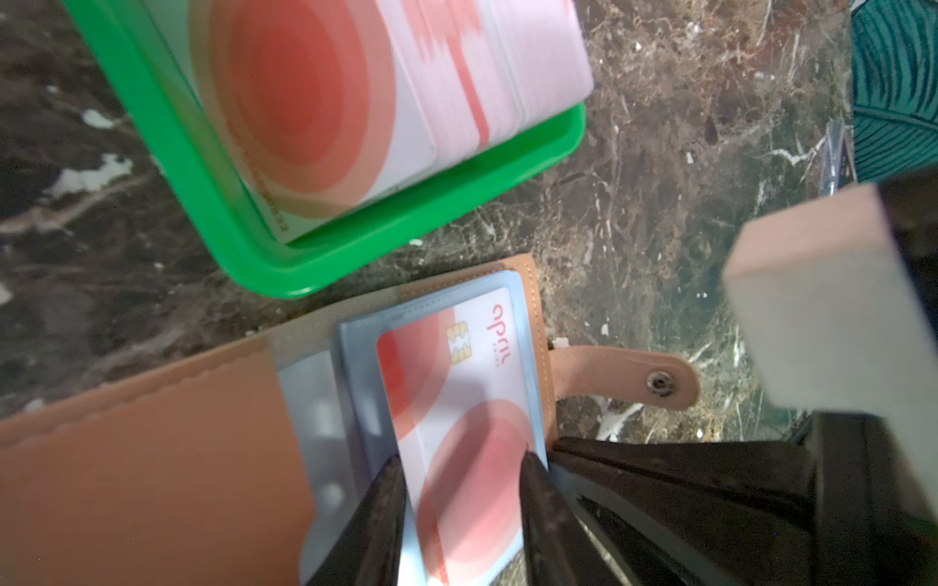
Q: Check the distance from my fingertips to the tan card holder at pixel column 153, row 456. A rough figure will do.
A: around 8 cm
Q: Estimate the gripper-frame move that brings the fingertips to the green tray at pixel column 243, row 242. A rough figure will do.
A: 4 cm left, 7 cm up, 1 cm back
